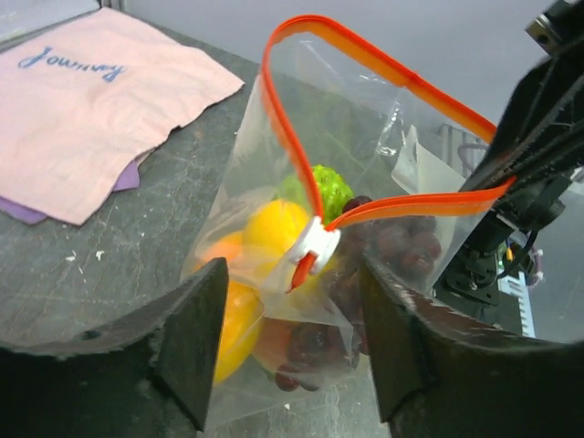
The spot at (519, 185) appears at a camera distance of 6.4 inches.
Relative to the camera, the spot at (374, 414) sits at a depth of 12.5 inches.
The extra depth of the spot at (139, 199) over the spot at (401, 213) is 10.9 inches.
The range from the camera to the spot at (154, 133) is 18.7 inches.
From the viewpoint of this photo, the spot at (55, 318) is 12.0 inches away.
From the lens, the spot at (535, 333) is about 16.5 inches away.
